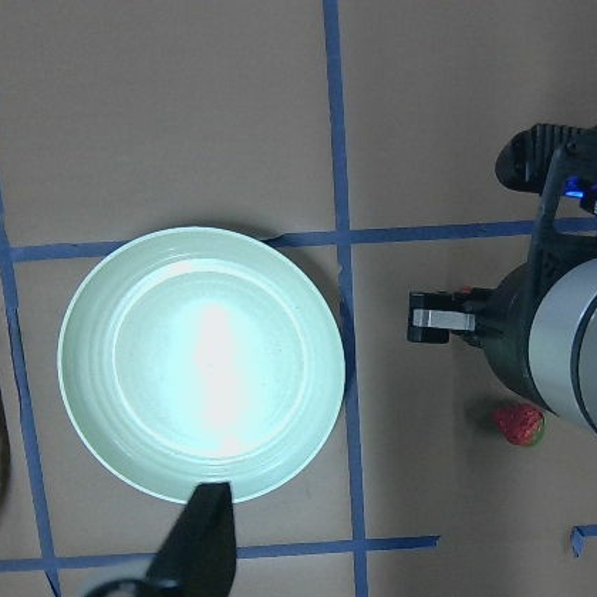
1. Is the plate near (x=199, y=354) leftward or rightward of the gripper?
left
2. if the hand moves 20 centimeters straight ahead, does it still fall short of the plate near (x=199, y=354)
Answer yes or no.
yes
